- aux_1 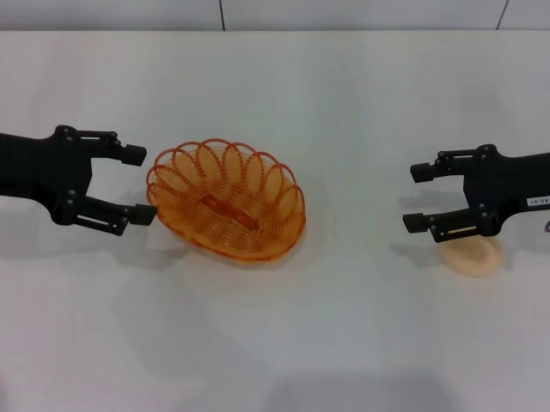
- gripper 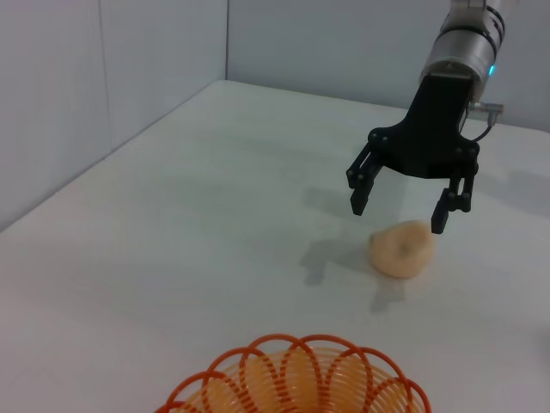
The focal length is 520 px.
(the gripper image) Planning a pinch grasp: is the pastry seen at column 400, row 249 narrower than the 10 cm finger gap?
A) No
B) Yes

B

